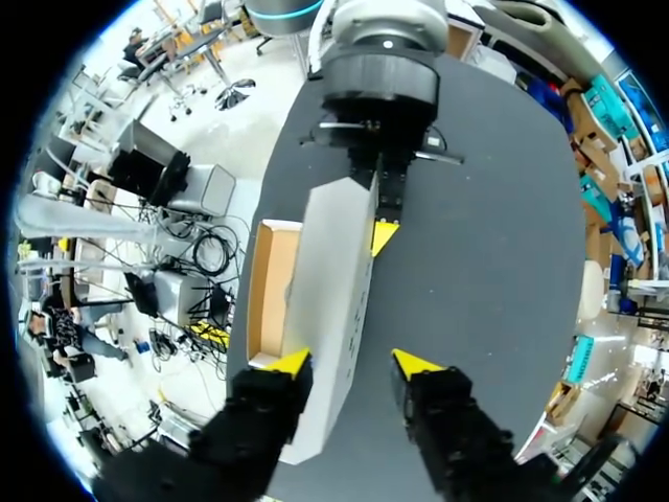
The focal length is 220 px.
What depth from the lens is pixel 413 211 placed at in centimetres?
30.1

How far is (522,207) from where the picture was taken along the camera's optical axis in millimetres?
295

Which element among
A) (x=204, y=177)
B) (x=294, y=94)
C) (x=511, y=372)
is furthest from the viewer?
(x=294, y=94)

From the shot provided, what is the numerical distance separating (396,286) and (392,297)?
17mm

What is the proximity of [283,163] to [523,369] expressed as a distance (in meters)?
0.566

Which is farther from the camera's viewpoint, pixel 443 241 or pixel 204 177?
pixel 204 177

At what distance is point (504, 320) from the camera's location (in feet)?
0.951

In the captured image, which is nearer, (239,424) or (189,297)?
(239,424)

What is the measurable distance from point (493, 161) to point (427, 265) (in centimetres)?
24.1

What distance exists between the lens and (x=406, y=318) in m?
0.296

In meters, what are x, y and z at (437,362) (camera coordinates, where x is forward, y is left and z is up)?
(0.292, -0.134, -0.144)

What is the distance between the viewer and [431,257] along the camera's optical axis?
0.976 feet

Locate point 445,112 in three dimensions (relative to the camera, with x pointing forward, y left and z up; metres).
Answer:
(0.304, -0.181, 0.289)

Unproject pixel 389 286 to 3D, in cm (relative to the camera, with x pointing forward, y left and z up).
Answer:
(29.8, -5.6, -2.6)

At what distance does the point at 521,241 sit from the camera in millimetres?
293

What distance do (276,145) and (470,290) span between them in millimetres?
388

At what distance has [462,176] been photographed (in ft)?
0.983

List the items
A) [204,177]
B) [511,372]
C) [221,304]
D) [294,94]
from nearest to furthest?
[511,372]
[204,177]
[221,304]
[294,94]

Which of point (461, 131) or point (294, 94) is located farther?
point (294, 94)

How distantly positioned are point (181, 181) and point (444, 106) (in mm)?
1065

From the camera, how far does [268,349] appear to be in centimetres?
29.9

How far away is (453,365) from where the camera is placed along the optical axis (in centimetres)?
29.0

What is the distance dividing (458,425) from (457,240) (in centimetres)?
29.4
